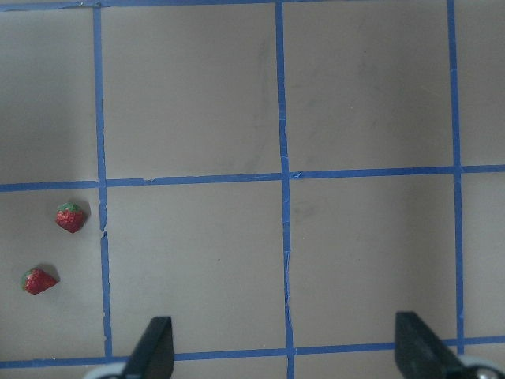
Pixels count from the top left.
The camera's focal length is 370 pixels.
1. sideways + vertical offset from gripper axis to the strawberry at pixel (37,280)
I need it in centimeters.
The gripper should go 29 cm to the left and 9 cm down.
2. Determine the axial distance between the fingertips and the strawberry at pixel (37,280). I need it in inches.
11 in from the fingertips.
